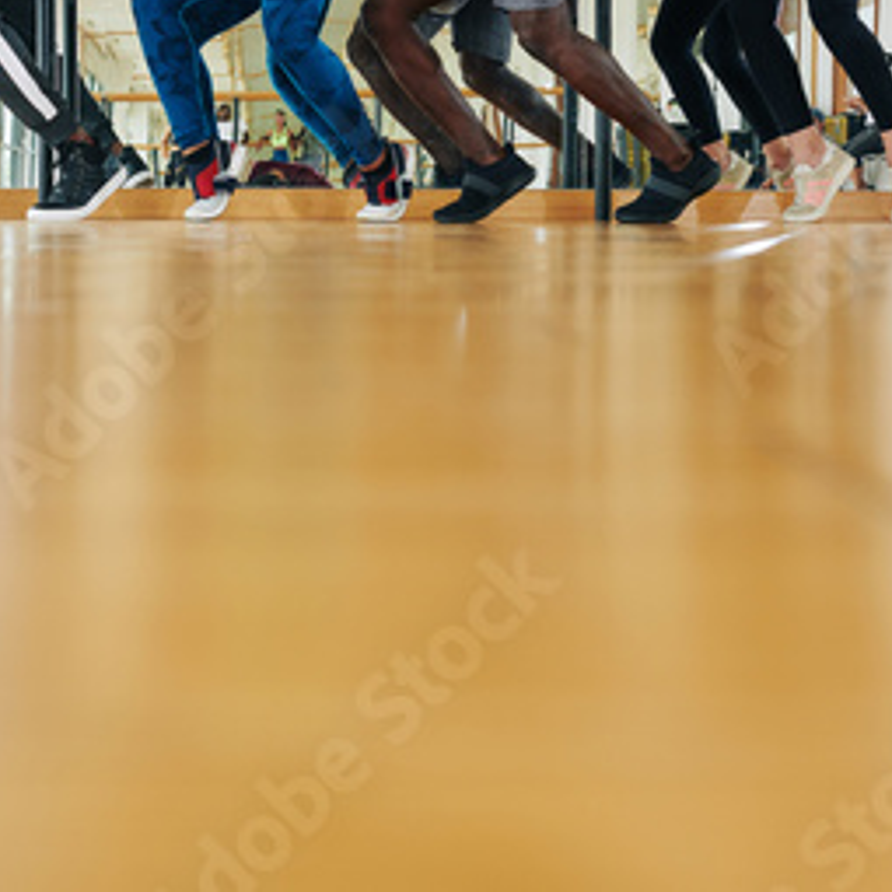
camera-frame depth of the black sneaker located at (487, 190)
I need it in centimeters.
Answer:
480.5 centimeters
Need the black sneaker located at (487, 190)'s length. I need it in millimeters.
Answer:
270 millimeters
